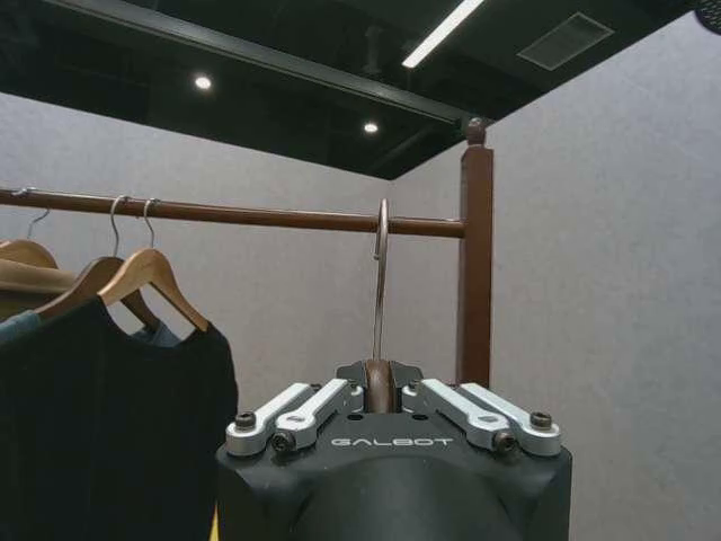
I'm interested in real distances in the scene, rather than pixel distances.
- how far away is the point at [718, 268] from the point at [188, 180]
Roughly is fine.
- ~2.2 m.
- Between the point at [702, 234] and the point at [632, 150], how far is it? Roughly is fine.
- ~0.3 m.
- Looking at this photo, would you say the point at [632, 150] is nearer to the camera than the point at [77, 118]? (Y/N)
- Y.
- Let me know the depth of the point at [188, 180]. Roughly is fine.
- ~2.3 m.
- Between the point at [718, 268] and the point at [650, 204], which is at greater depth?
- The point at [650, 204].
